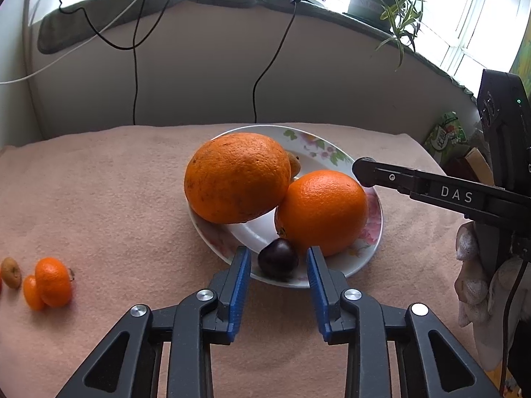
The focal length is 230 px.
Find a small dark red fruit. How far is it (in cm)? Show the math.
Location: (278, 258)
Edges: (263, 273), (295, 248)
Apparent size = √((295 - 263)² + (273 - 248)²) = 41 px
Actual size ≈ 2.6 cm
Distance from the camera = focal length · actual size / apparent size = 230 · 2.6 / 41 = 14.6 cm
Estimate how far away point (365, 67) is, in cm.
42.8
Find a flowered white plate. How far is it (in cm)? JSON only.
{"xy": [322, 147], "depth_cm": 24.7}
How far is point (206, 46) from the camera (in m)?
0.303
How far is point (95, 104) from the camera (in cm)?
29.0
